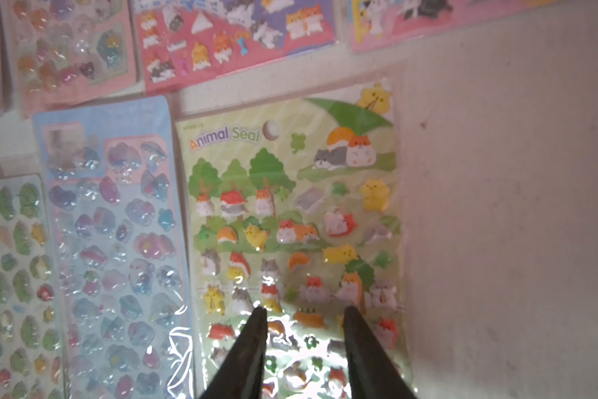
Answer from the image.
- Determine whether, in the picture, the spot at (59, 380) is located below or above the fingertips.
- Below.
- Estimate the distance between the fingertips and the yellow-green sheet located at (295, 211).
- About 4.1 cm.
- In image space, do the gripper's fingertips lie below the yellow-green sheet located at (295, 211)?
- Yes.
